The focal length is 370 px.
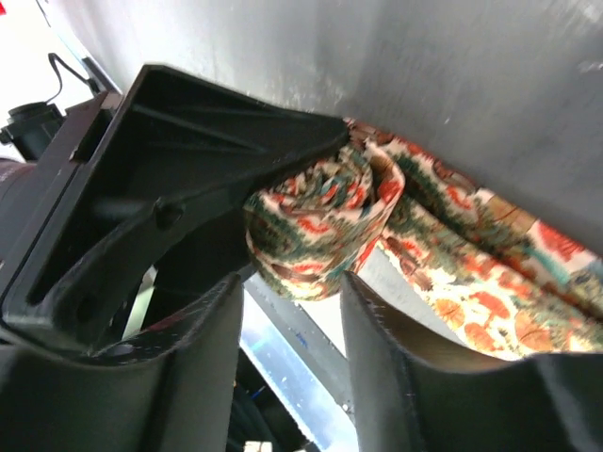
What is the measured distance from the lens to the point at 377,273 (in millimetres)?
197

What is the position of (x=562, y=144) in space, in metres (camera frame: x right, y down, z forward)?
(0.065, -0.021, 0.091)

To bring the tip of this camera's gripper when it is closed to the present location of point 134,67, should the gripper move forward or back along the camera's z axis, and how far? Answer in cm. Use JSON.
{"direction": "forward", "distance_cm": 21.4}

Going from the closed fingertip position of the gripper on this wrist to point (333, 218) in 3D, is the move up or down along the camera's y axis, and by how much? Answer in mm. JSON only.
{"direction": "up", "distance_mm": 24}

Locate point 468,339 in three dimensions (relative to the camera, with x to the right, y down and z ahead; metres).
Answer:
(0.069, 0.046, 0.151)

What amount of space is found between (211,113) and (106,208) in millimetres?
58

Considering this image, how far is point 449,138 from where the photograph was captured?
117 millimetres

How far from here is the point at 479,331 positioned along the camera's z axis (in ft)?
0.470

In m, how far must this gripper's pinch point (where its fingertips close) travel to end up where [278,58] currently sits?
0.100

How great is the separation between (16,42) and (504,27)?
2.654 feet

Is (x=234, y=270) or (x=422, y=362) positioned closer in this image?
(x=422, y=362)

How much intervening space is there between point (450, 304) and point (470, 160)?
6.3cm

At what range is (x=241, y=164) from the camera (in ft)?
0.417

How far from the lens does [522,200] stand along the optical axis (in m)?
0.108

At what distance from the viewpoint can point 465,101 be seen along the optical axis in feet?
0.347

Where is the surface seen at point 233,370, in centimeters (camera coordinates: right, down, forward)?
(-2.3, 4.7, 12.3)

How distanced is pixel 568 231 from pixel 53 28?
822mm

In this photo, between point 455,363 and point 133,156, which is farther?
point 133,156

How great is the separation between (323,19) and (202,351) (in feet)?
0.391

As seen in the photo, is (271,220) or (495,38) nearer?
(495,38)

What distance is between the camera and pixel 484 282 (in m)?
0.121

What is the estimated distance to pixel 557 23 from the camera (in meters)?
0.079

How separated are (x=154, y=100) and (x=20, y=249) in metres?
0.072

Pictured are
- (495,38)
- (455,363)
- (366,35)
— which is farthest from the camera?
(366,35)

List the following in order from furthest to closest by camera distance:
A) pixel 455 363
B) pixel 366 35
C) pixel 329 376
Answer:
pixel 329 376
pixel 366 35
pixel 455 363

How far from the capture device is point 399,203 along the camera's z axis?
5.57 inches

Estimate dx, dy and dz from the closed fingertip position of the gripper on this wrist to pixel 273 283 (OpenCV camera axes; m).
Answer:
(-0.008, 0.002, 0.004)
